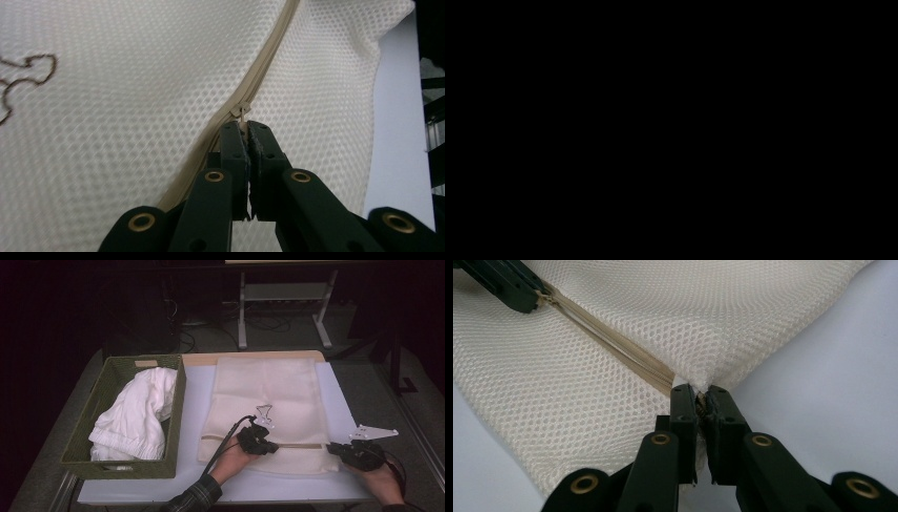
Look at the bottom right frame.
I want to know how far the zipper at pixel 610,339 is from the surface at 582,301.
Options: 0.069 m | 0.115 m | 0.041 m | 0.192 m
0.041 m
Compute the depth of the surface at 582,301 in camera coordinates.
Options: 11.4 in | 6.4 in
6.4 in
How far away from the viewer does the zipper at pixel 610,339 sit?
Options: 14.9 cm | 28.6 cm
14.9 cm
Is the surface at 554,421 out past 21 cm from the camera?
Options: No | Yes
No
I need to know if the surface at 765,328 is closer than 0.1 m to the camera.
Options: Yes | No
No
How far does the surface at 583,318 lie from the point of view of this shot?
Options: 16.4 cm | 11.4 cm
16.4 cm
